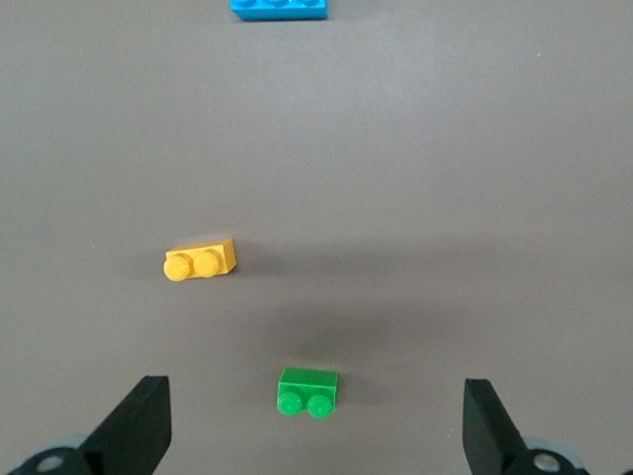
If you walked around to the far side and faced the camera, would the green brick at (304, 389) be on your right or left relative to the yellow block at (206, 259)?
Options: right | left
left

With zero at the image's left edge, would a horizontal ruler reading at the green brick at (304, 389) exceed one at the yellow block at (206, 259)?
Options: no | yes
yes

